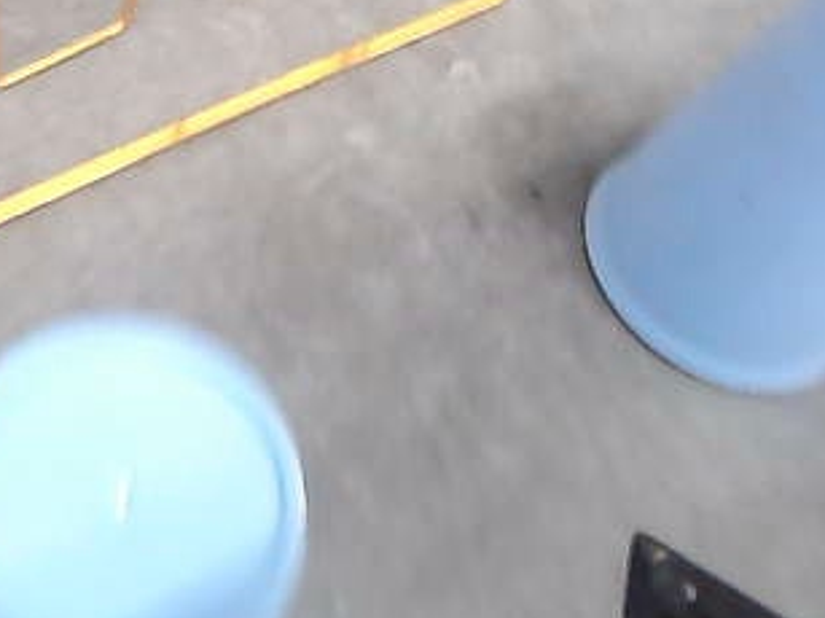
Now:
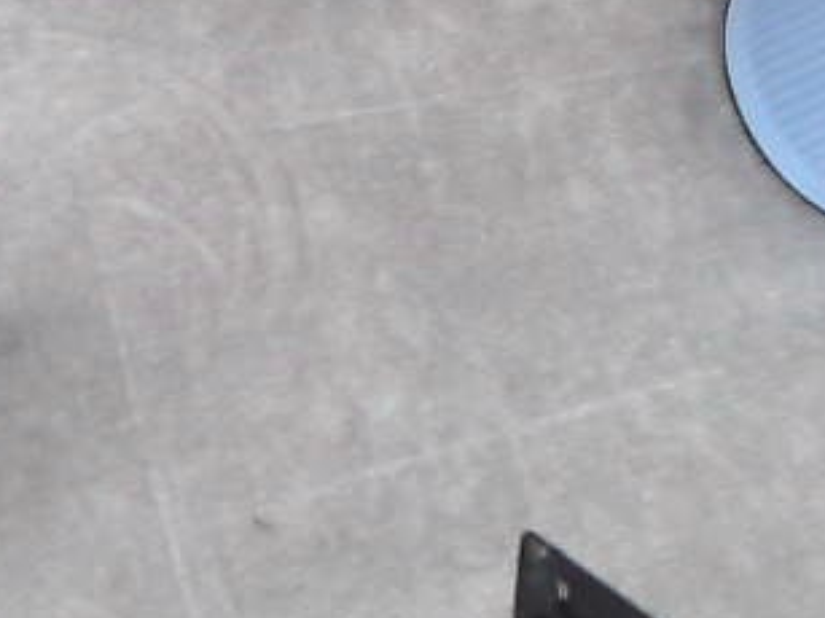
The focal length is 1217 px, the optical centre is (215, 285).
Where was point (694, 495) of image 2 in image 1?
out of view
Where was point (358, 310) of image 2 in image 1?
out of view
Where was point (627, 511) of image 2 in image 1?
out of view
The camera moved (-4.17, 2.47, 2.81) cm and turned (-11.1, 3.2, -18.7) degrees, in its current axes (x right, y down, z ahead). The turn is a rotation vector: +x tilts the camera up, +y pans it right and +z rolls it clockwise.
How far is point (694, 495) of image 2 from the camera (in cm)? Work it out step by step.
Match in image 1: out of view, so can't triangulate
Depth by eye: about 29.7 cm
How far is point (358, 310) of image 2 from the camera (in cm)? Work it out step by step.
Match in image 1: out of view, so can't triangulate
Depth by eye: about 27.7 cm
